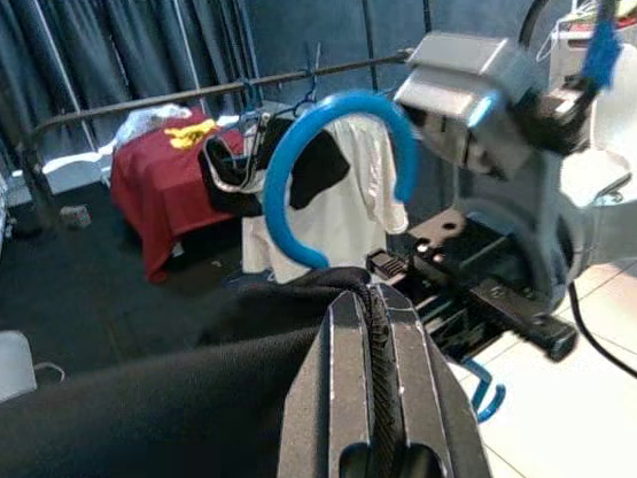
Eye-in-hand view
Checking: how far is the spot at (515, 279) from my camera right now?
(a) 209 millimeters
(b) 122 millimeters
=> (a)
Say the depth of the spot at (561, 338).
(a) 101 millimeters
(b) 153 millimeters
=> (b)
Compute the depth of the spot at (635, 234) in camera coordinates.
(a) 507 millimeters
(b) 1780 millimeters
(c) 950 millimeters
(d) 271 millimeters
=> (d)
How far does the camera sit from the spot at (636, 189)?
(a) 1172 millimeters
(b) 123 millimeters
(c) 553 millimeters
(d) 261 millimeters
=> (d)
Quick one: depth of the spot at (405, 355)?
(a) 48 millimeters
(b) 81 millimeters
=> (b)
